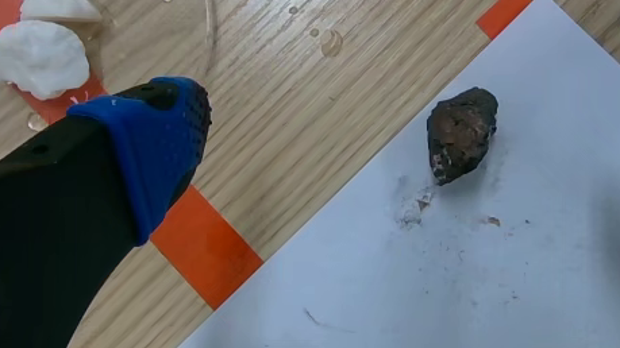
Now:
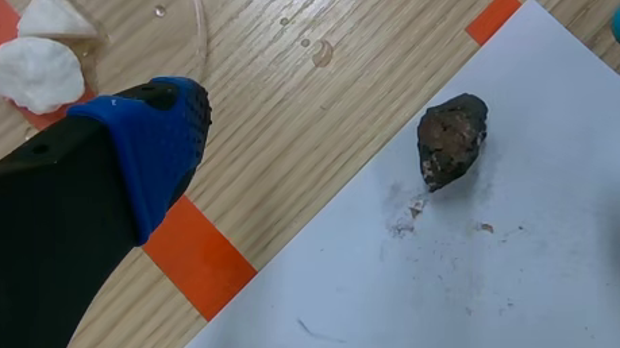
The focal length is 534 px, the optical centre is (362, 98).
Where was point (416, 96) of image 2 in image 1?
[426, 88]
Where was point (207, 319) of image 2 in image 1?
[213, 307]
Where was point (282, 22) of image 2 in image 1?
[291, 11]
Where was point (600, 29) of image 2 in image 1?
[610, 25]
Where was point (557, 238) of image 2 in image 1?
[562, 232]
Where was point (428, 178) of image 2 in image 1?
[438, 172]
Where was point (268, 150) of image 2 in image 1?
[275, 140]
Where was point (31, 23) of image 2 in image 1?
[35, 6]
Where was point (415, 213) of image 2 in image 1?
[422, 206]
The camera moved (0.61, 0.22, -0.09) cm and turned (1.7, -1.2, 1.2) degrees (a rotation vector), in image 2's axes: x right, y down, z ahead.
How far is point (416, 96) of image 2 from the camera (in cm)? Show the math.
Match in image 1: (426, 88)
Lens distortion: small
With the camera's turn undone = (426, 88) rotated by (-1.7, 1.2, -1.2) degrees = (437, 102)
Disparity in x = 437 - 416 = 21 px
Pixels from centre = 437 - 362 = 75 px
Depth = (focal length * move right - pixels from centre * move ahead) / disparity = (534 * 0.61 - 75 * (-0.09)) / 21 = (325.74 - (-6.75)) / 21 = 332.49 / 21 = 15.8 cm
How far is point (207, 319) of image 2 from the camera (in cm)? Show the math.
Match in image 1: (213, 307)
Lens distortion: small
With the camera's turn undone = (213, 307) rotated by (-1.7, 1.2, -1.2) degrees = (228, 327)
Disparity in x = 228 - 207 = 21 px
Pixels from centre = 228 - 362 = -134 px
Depth = (focal length * move right - pixels from centre * move ahead) / disparity = (534 * 0.61 - (-134) * (-0.09)) / 21 = (325.74 - 12.06) / 21 = 313.68 / 21 = 14.9 cm
